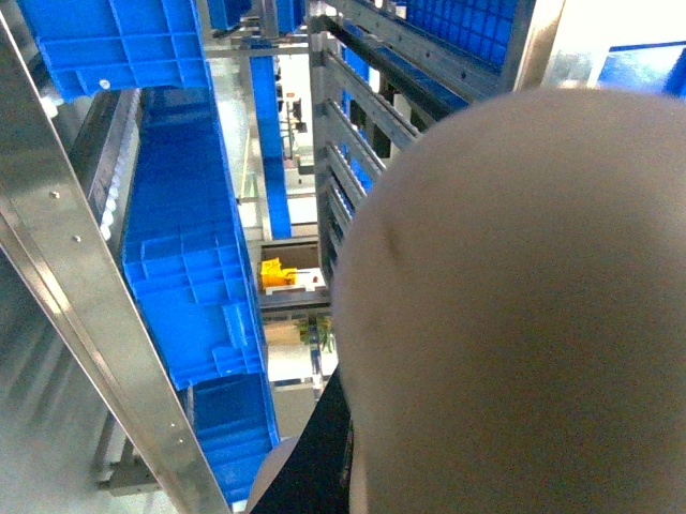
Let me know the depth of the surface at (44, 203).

I'd say 45.0 cm.

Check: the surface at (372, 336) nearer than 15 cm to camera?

yes

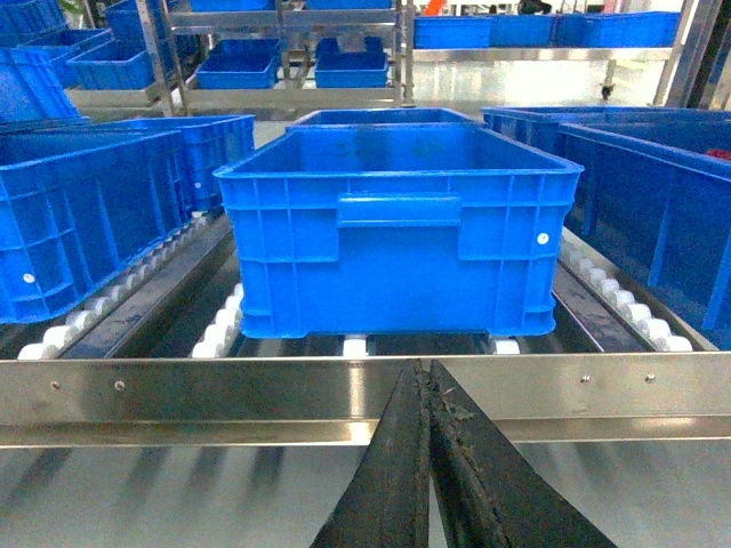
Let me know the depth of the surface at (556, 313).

I'd say 49.0 cm.

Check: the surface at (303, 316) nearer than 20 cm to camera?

no

